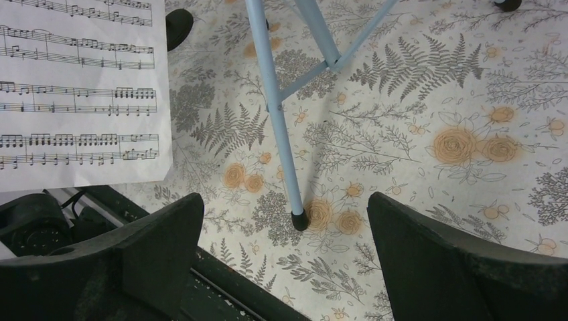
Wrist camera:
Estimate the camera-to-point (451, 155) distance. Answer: 0.310m, roughly.
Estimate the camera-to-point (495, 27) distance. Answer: 0.337m, roughly.
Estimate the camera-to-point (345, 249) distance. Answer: 0.325m, roughly.
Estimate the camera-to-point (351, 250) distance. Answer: 0.321m, roughly.
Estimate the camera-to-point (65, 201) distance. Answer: 0.611m, roughly.
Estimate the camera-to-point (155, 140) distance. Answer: 0.334m, roughly.
